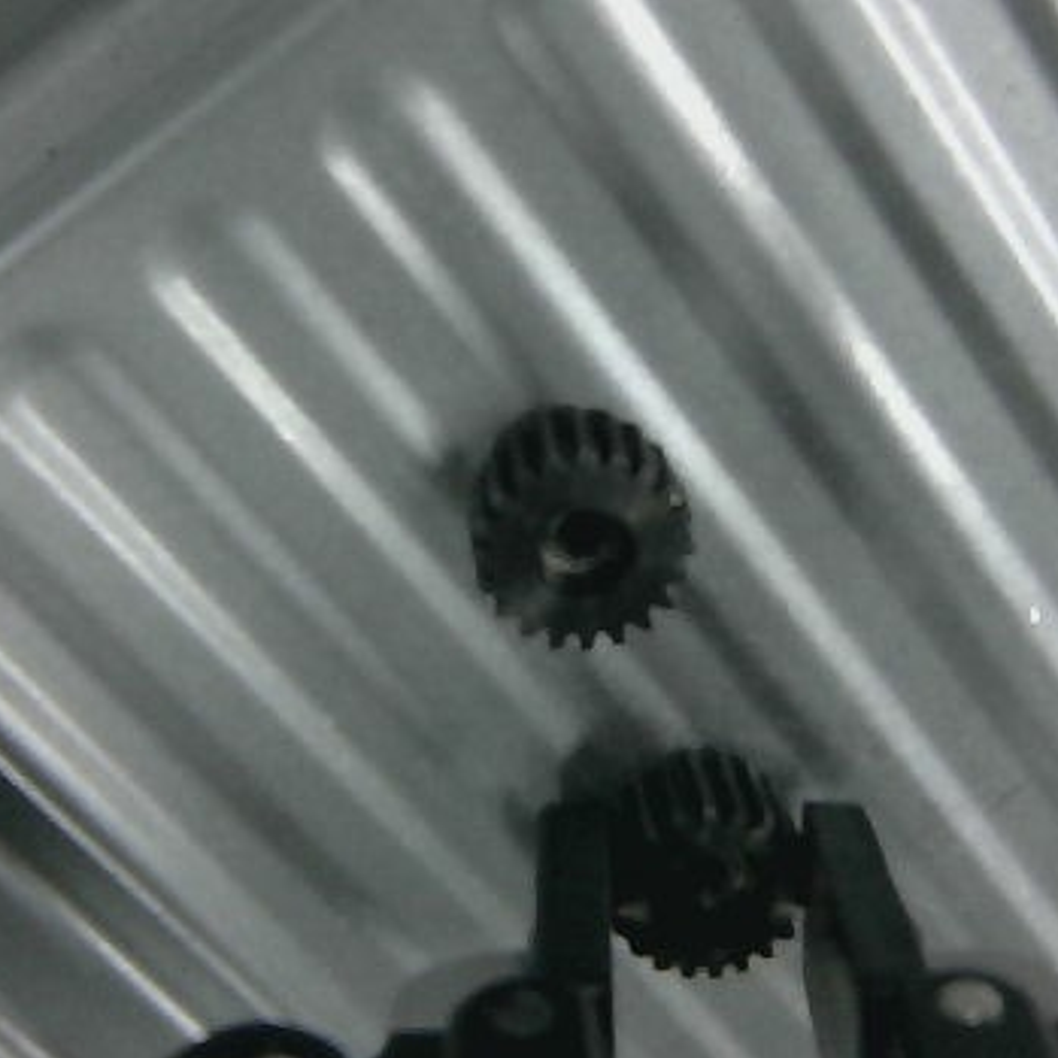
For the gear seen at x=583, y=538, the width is 0.020 m.
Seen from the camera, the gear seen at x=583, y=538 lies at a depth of 0.133 m.
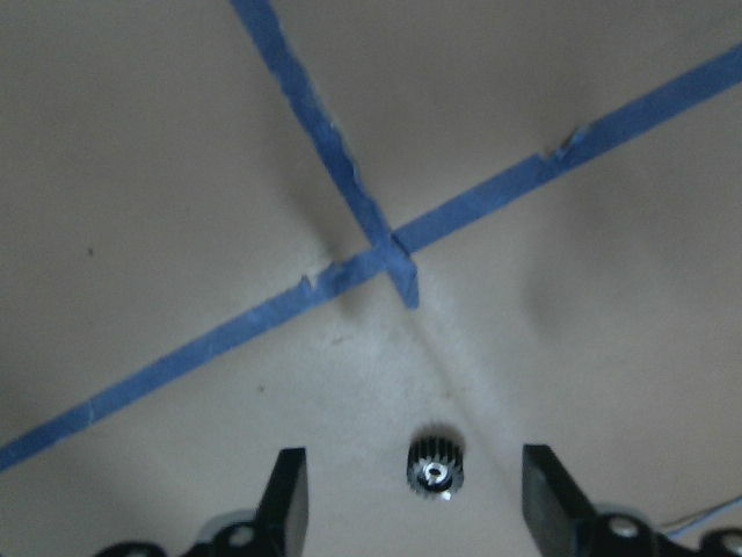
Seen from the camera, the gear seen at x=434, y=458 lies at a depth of 0.200 m.
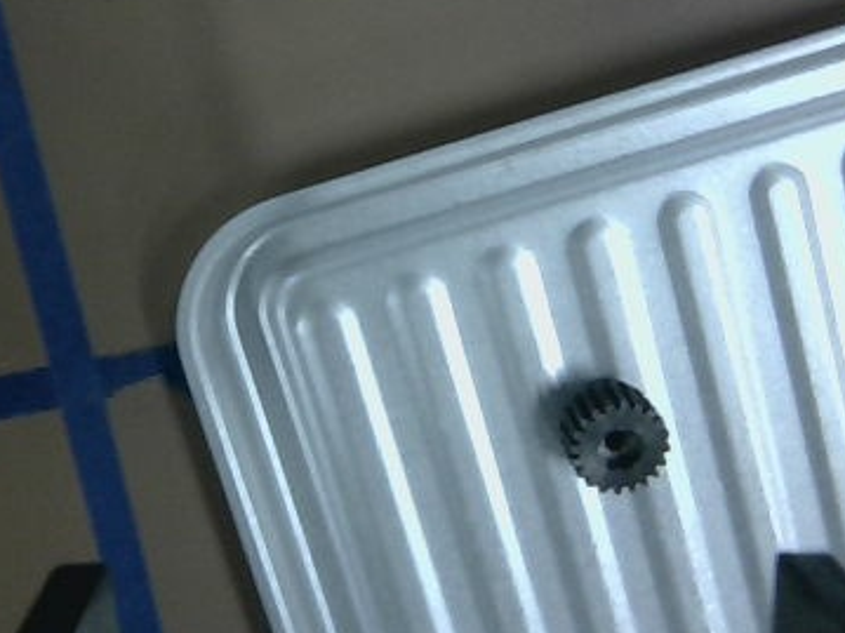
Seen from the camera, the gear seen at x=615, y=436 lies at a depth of 0.230 m.
